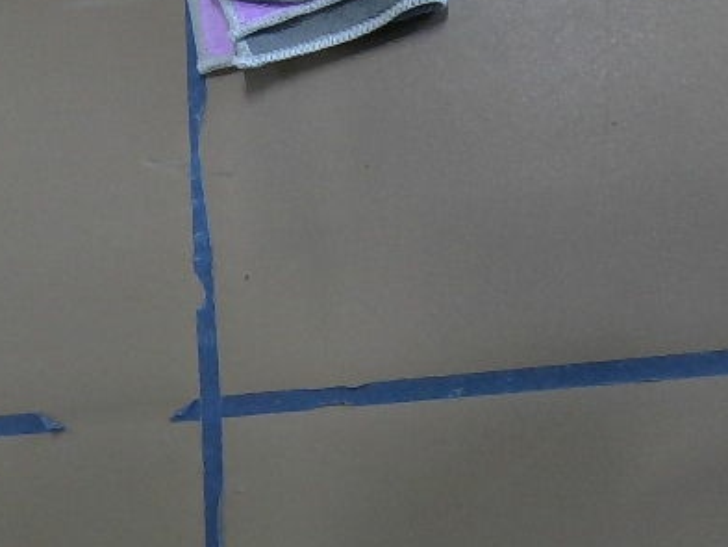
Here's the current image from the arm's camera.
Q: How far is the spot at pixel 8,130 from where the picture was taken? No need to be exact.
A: 44 cm
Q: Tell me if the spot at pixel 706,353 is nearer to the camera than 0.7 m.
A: yes
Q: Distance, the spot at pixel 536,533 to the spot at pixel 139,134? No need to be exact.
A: 26 cm
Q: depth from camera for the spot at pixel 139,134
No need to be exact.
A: 42 cm
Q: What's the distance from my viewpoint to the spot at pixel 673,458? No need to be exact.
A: 34 cm
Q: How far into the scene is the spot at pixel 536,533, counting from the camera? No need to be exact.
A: 34 cm
